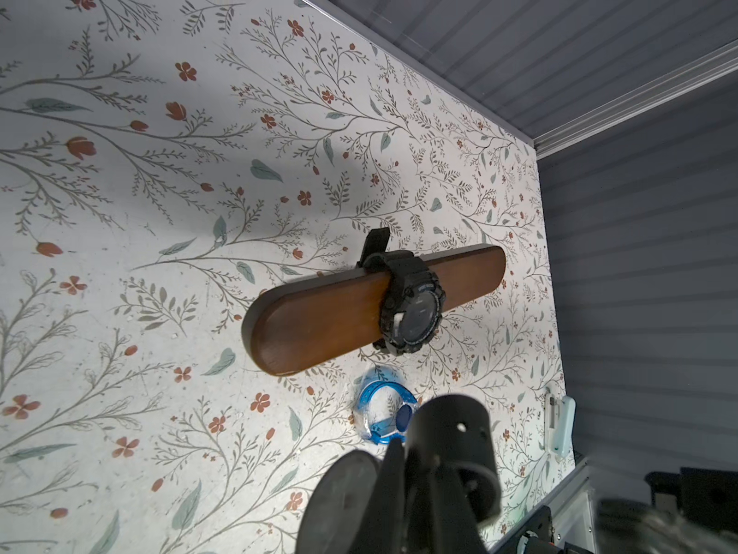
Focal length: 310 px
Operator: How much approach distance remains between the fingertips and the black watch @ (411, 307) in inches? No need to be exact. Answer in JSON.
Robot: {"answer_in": 4}
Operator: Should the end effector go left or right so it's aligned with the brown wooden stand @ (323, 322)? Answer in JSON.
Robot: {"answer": "left"}
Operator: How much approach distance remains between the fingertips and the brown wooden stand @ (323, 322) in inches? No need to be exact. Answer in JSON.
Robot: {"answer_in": 3}
